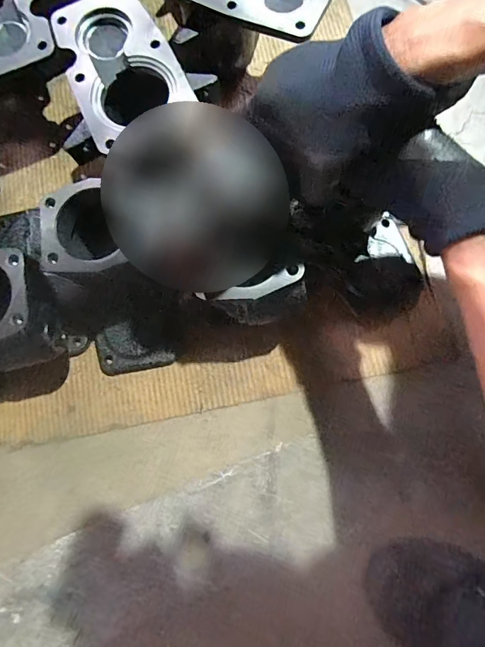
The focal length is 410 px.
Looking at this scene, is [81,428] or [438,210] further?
[81,428]

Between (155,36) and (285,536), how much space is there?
54.4cm

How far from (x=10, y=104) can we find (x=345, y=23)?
1.563 ft

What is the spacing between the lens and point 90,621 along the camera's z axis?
470mm

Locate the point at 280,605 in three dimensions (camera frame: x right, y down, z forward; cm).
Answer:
(3.8, 28.3, 46.6)

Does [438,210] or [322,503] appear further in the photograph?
[322,503]

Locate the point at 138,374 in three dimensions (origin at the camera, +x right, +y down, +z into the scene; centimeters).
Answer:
(-12.1, 5.5, 48.9)

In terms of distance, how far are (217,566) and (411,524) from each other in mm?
209

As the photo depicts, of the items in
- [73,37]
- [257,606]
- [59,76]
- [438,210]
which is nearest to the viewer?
[438,210]

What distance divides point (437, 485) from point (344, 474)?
0.097m

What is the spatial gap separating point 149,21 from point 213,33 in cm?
10.5

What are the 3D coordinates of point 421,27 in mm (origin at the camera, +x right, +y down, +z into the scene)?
(103, -170, 217)

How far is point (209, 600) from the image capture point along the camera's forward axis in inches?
18.58

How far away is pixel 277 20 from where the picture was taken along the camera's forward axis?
1.291 ft

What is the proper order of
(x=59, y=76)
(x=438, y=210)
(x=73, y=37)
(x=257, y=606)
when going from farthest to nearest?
(x=59, y=76)
(x=257, y=606)
(x=73, y=37)
(x=438, y=210)

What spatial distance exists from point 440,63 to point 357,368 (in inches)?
13.23

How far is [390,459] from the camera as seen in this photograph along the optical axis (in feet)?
1.578

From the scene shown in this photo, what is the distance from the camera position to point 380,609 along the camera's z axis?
0.447 metres

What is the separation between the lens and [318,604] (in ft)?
1.509

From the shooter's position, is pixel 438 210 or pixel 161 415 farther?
pixel 161 415

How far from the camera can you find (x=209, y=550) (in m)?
0.476

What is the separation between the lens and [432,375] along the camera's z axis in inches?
18.68

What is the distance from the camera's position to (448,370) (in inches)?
18.48
